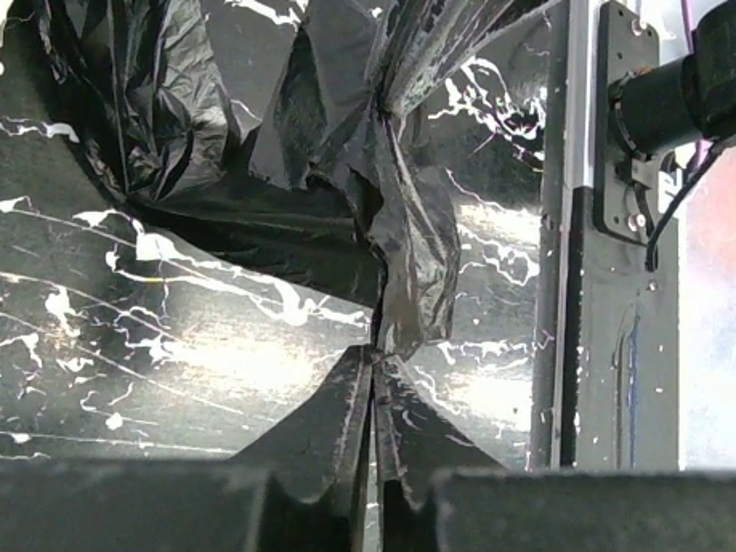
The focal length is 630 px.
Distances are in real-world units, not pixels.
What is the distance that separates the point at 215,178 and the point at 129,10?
0.083 meters

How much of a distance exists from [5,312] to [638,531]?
0.280 m

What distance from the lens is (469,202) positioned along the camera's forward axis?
40.7 cm

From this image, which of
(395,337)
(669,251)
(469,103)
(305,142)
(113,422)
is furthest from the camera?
(669,251)

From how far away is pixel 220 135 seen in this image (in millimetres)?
318

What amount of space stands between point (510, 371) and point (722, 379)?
25.2 centimetres

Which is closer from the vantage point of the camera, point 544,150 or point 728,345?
point 544,150

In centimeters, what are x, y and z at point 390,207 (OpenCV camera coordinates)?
(0.5, -1.5, 14.0)

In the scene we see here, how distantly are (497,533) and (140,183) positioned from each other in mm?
289

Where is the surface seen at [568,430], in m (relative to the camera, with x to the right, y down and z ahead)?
(0.140, 0.108, 0.430)

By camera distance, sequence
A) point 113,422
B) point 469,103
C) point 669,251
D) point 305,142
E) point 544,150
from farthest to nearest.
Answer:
point 669,251
point 544,150
point 469,103
point 113,422
point 305,142

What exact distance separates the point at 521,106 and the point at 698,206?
8.66 inches

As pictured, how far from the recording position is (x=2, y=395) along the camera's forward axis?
254 millimetres

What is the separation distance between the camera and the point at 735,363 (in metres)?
0.548

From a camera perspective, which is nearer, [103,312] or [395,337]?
[395,337]

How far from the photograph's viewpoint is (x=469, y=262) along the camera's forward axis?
400 millimetres

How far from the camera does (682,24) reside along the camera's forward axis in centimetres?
57.5

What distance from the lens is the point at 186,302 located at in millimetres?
299

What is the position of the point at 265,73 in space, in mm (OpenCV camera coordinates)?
(-55, -110, 339)

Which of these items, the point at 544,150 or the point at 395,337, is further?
the point at 544,150

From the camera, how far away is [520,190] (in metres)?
0.434

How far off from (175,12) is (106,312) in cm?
14.0

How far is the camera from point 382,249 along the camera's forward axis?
0.459ft
